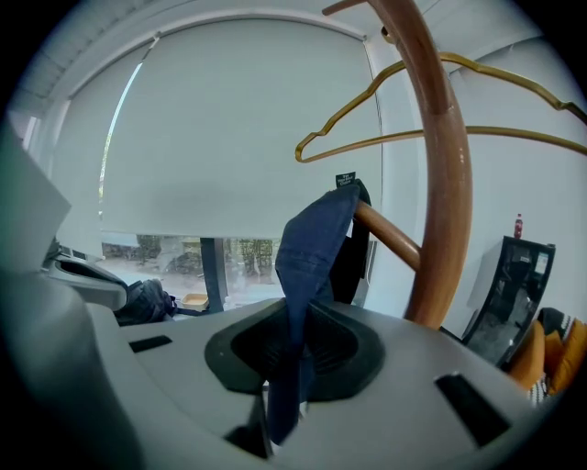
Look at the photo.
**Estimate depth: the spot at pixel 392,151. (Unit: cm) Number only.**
61.0

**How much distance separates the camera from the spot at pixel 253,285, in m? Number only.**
0.961

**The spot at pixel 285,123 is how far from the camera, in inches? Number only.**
21.6

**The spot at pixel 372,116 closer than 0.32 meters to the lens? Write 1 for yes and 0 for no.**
0

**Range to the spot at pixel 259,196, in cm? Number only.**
58.5

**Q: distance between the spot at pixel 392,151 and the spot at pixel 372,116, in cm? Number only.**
25.2

